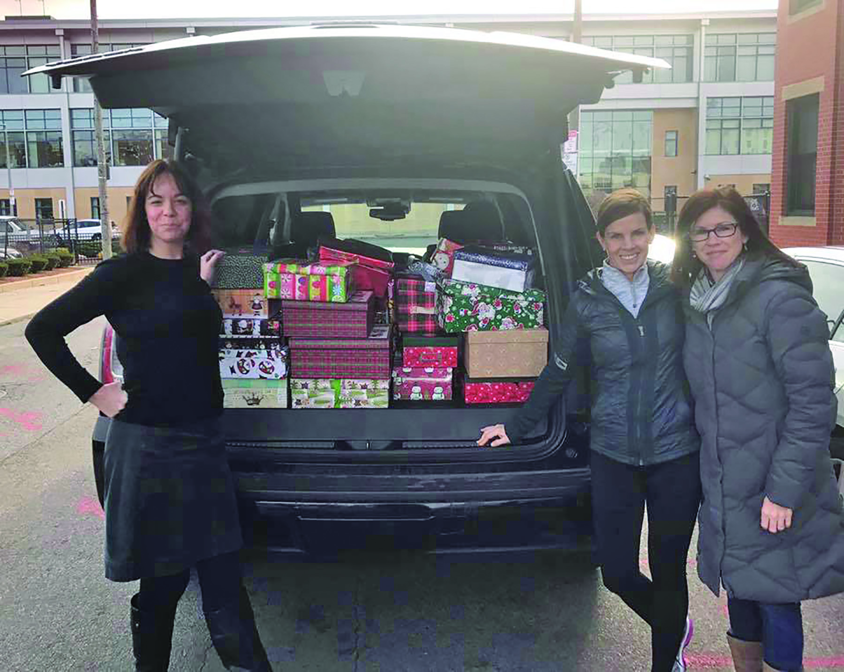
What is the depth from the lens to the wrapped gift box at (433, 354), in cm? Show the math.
Opposite edges: (401, 351), (458, 352)
Actual size across the line of sight ≈ 22.8 cm
Size in pixels = √((458 - 401)² + (352 - 351)²) = 57 px
Focal length ≈ 810 px
Depth = focal length × actual size / size in pixels = 810 × 22.8 / 57 = 324.0 cm
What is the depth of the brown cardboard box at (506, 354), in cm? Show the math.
Opposite edges: (464, 355), (548, 353)
Actual size across the line of sight ≈ 32.2 cm
Size in pixels = √((548 - 464)² + (355 - 353)²) = 84 px
Depth = focal length × actual size / size in pixels = 810 × 32.2 / 84 = 310.5 cm
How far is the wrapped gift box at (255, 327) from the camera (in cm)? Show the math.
Opposite edges: (222, 327), (281, 327)
Actual size across the line of sight ≈ 22.5 cm
Size in pixels = 281 - 222 = 59 px
Depth = focal length × actual size / size in pixels = 810 × 22.5 / 59 = 308.9 cm
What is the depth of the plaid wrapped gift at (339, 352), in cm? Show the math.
Opposite edges: (289, 352), (391, 352)
Actual size across the line of sight ≈ 39.0 cm
Size in pixels = 391 - 289 = 102 px
Depth = focal length × actual size / size in pixels = 810 × 39.0 / 102 = 309.7 cm
